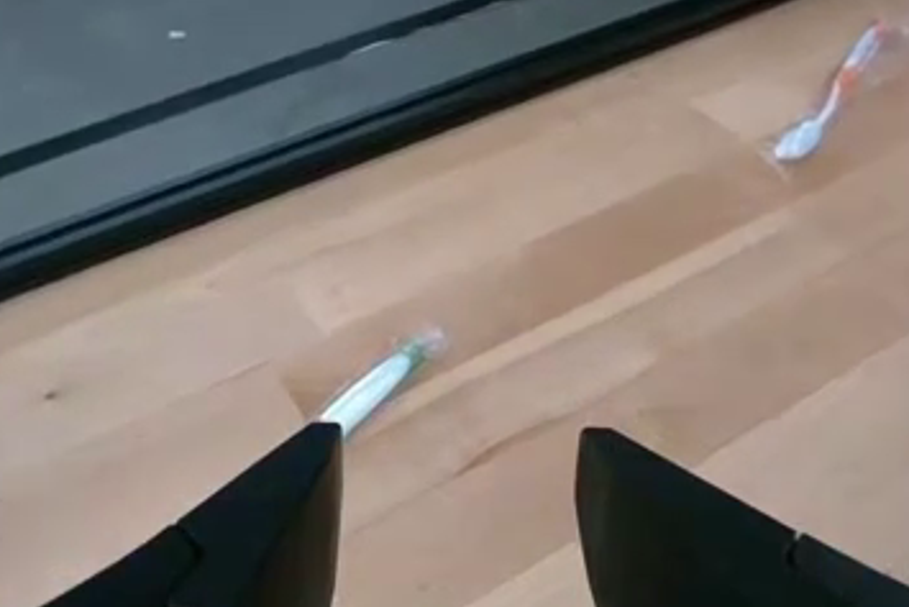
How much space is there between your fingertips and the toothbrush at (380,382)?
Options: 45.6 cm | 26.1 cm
26.1 cm

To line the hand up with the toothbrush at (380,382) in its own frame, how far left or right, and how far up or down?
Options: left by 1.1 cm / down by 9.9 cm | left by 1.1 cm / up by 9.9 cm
left by 1.1 cm / down by 9.9 cm

